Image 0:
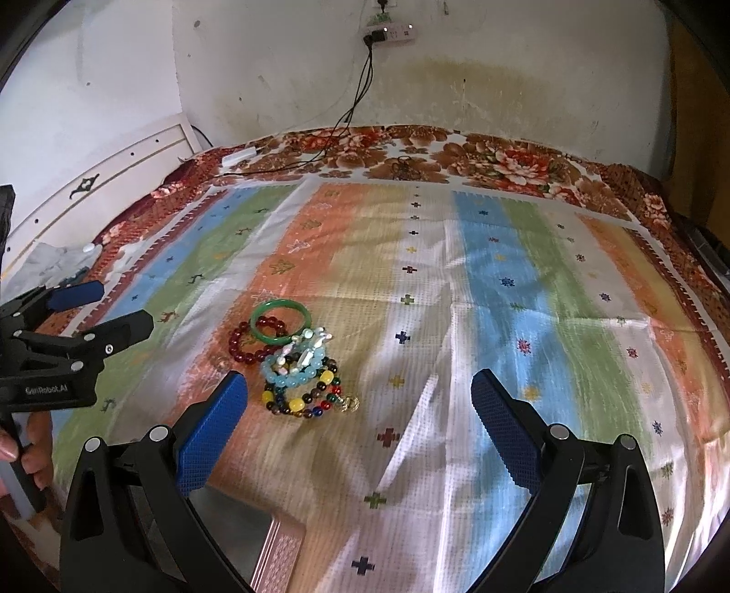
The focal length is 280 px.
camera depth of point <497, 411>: 9 cm
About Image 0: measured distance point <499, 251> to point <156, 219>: 86 cm
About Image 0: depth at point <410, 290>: 35 cm
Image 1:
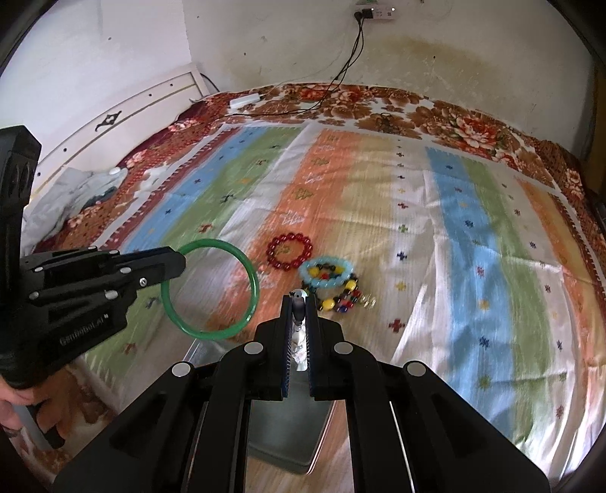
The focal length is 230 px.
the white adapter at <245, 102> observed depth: 88 cm
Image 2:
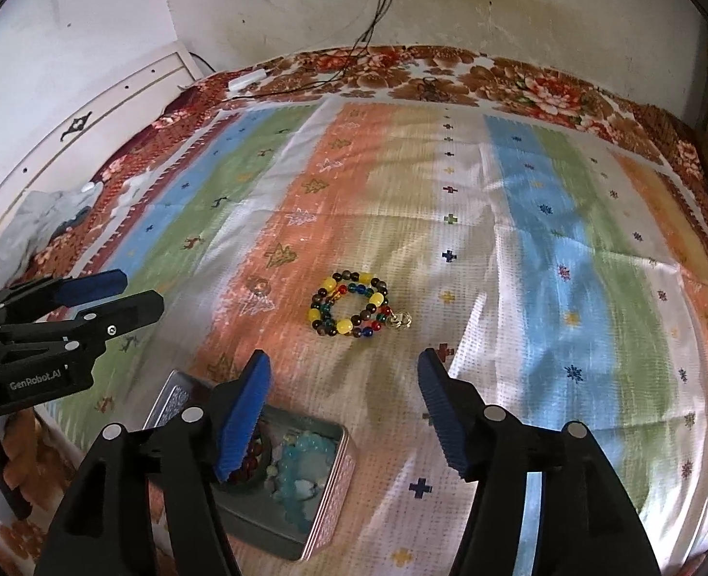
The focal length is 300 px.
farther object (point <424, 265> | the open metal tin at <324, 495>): Point <424, 265>
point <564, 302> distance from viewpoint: 26 cm
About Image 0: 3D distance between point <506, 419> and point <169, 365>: 35 cm
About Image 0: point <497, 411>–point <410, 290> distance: 27 cm
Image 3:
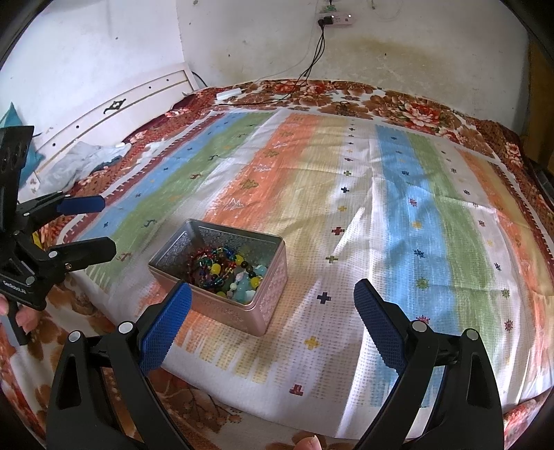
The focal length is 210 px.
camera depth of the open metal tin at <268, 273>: 20 cm
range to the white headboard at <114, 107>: 71 cm
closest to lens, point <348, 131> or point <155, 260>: Point <155, 260>
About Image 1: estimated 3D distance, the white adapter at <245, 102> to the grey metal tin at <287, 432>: 112 cm
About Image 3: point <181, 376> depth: 18 cm
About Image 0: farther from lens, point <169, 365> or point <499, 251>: Point <499, 251>
